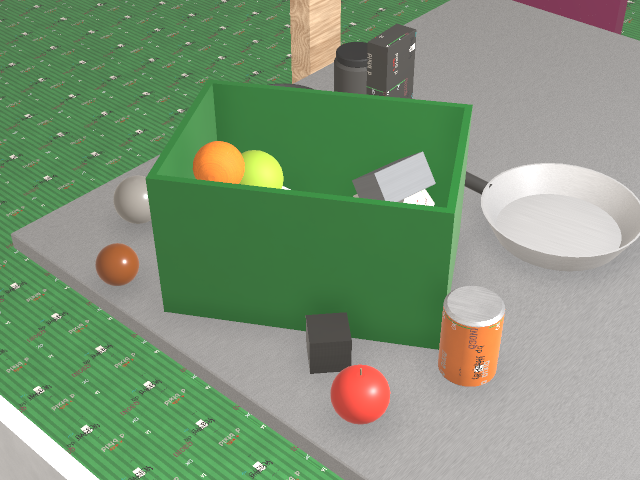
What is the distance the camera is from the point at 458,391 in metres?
1.199

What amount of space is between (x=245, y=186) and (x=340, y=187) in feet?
0.976

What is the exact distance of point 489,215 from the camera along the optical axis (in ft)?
4.756

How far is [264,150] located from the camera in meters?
1.430

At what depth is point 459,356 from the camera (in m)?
1.173

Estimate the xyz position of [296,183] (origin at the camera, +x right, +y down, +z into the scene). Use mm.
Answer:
(-35, -85, 1454)

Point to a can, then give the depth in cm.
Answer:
(470, 336), 114.8 cm

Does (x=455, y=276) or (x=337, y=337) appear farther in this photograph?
(x=455, y=276)

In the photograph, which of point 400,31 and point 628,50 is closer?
point 400,31

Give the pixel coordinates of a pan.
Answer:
(559,214)

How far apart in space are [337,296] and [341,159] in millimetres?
258

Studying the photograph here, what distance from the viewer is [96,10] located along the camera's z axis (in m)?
3.910

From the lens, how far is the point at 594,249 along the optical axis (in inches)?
55.79

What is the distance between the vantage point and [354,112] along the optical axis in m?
1.359

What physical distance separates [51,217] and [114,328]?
95.0 centimetres

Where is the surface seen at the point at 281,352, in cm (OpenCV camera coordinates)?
(-5.0, 14.7, 125.6)

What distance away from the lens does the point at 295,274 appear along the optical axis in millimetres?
1231

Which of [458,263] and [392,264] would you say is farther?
[458,263]

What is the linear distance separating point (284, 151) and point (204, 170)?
20.2cm
